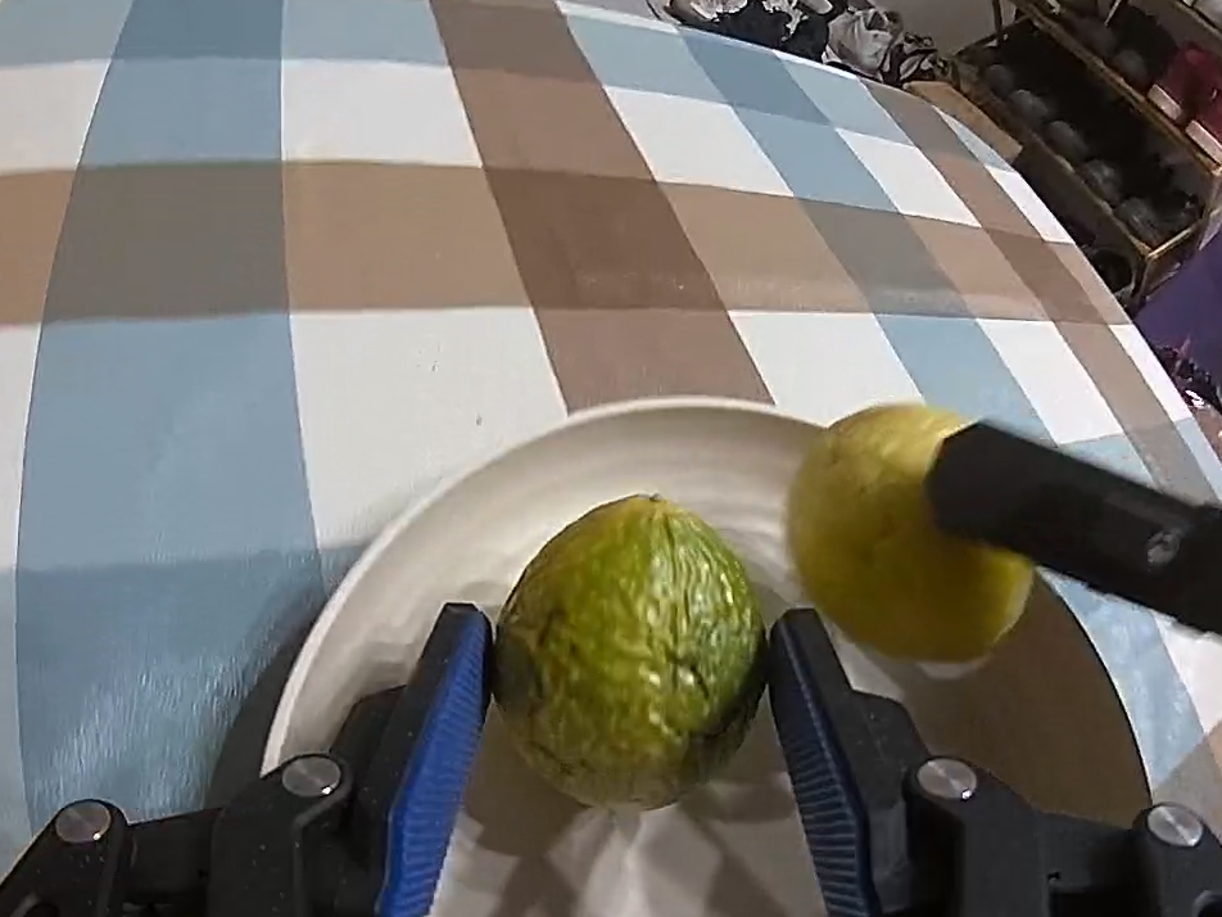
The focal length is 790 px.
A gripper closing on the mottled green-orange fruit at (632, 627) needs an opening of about 4.1 cm.
